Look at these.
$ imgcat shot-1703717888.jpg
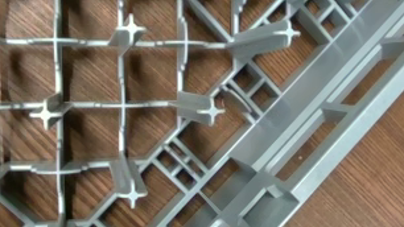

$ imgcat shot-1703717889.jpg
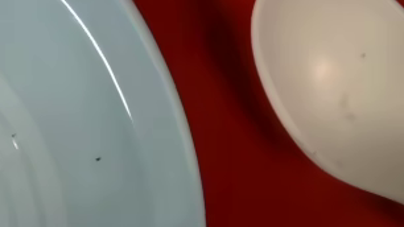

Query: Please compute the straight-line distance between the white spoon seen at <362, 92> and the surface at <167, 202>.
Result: From the white spoon seen at <362, 92> to the surface at <167, 202> it is 4.8 centimetres.
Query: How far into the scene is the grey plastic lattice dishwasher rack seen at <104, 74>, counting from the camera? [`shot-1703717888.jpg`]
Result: Along the camera's viewing axis, the grey plastic lattice dishwasher rack seen at <104, 74> is 27.7 centimetres out.
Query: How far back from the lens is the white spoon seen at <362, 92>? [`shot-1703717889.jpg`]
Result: The camera is separated from the white spoon seen at <362, 92> by 8.7 centimetres.
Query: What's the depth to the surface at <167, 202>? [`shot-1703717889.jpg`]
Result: The z-distance from the camera to the surface at <167, 202> is 9.6 centimetres.
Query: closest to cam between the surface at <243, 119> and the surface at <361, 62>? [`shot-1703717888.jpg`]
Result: Of the two, the surface at <243, 119> and the surface at <361, 62>, the one nearest the camera is the surface at <361, 62>.
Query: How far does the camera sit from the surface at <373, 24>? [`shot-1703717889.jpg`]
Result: The camera sees the surface at <373, 24> at a depth of 8.6 centimetres.
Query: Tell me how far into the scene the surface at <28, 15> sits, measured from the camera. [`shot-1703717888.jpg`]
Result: From the lens, the surface at <28, 15> is about 26.3 centimetres away.
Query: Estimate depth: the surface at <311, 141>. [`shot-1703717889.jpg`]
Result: The picture puts the surface at <311, 141> at a depth of 8.8 centimetres.
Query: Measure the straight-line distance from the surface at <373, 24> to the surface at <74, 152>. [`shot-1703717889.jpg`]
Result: The direct distance between the surface at <373, 24> and the surface at <74, 152> works out to 6.9 centimetres.
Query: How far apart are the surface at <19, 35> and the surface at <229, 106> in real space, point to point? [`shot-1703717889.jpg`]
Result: The estimated distance from the surface at <229, 106> to the surface at <19, 35> is 4.8 centimetres.
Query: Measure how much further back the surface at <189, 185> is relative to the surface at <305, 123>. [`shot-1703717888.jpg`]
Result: The extra depth of the surface at <189, 185> over the surface at <305, 123> is 4.0 centimetres.
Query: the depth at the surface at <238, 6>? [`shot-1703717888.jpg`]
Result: The camera is separated from the surface at <238, 6> by 27.0 centimetres.
